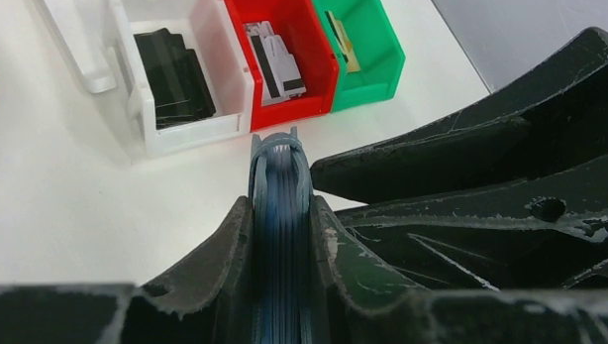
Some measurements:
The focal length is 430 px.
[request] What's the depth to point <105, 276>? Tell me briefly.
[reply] The camera is separated from point <105, 276> by 40.4 cm.
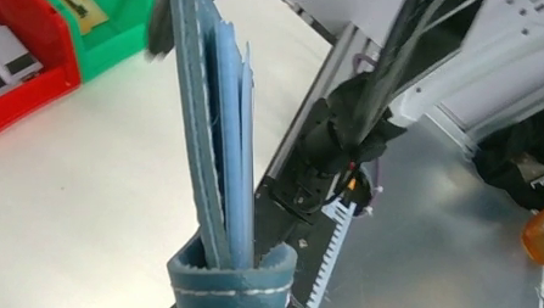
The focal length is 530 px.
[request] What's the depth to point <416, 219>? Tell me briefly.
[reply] The camera is separated from point <416, 219> by 77.4 cm.
